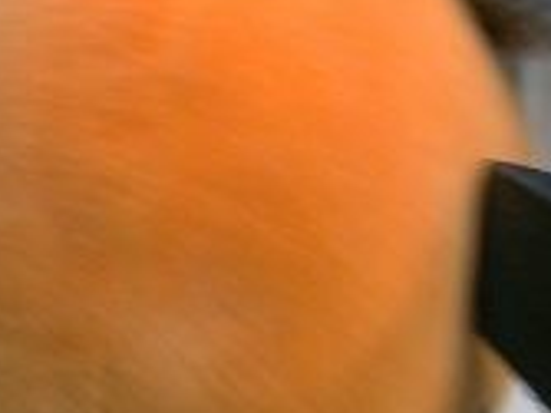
The spot at pixel (430, 87) sits 9.2 centimeters from the camera.
The orange ball at (179, 199) sits 7.7 centimeters from the camera.
The spot at pixel (242, 216) sits 7.8 centimeters from the camera.
The spot at pixel (262, 252) sits 7.8 centimeters from the camera.
